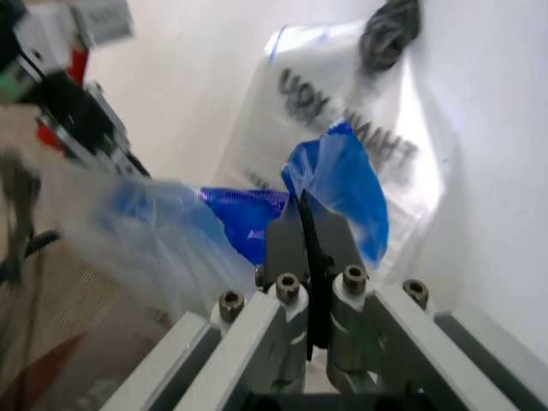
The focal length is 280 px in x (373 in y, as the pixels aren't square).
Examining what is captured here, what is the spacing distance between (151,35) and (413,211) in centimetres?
67.5

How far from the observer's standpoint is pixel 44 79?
0.211 metres

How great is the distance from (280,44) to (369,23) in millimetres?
140

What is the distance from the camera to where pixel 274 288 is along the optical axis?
9.0cm

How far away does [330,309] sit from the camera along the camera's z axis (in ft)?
0.315

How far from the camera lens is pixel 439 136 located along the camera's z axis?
365mm

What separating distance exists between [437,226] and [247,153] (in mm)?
321

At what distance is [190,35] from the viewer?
632 millimetres

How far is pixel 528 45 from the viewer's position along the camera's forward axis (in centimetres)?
36.4

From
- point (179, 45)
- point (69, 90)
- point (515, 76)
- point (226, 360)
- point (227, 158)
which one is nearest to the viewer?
point (226, 360)

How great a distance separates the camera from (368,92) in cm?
42.2

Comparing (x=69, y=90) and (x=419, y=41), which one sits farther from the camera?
(x=419, y=41)

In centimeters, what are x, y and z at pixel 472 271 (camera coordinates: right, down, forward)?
(28.8, 6.9, 39.5)

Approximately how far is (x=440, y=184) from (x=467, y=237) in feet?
0.351

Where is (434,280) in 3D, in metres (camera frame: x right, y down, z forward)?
(0.245, 0.083, 0.416)

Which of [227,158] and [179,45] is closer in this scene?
[227,158]

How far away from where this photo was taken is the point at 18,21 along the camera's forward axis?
19.7 cm

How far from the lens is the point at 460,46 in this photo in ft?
1.306

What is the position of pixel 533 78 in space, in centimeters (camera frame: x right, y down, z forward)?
(34.3, -12.7, 36.2)

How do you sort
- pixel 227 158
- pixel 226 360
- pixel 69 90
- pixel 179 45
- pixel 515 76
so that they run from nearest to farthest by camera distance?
pixel 226 360 → pixel 69 90 → pixel 515 76 → pixel 227 158 → pixel 179 45

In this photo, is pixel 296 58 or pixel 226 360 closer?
pixel 226 360

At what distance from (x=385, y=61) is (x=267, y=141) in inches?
8.20

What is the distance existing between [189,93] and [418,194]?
1.654 ft
